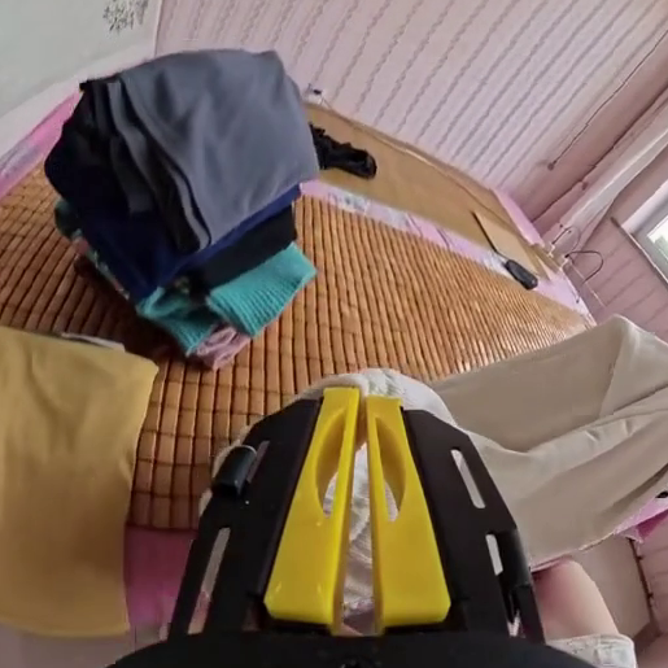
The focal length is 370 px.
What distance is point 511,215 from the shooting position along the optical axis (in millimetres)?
1662

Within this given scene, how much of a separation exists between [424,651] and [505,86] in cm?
207.7

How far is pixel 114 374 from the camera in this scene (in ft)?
1.072

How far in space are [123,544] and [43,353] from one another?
0.674ft

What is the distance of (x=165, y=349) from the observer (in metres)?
0.451

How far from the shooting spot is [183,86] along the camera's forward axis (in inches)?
12.54

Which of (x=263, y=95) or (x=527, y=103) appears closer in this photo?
(x=263, y=95)

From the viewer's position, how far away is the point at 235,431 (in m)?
0.429

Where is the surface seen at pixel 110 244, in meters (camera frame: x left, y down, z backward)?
(0.210, -0.089, -0.310)

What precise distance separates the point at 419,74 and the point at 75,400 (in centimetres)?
180.8

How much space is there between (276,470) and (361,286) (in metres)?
0.666

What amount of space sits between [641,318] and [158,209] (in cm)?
212.0

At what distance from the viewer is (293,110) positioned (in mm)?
437

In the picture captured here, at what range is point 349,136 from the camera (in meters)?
1.350

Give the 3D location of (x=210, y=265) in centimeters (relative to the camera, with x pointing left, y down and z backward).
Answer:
(12.6, -7.2, -36.5)

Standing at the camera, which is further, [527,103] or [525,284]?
[527,103]

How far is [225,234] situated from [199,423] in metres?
0.220

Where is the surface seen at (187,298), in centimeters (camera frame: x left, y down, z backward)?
(15.7, -4.0, -37.8)

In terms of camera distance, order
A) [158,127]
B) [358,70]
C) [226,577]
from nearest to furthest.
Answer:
[226,577] < [158,127] < [358,70]

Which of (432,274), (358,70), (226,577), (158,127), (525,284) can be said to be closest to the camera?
(226,577)

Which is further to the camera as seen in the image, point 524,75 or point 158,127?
point 524,75

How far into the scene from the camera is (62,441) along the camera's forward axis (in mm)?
277

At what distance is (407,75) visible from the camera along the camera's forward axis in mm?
1449
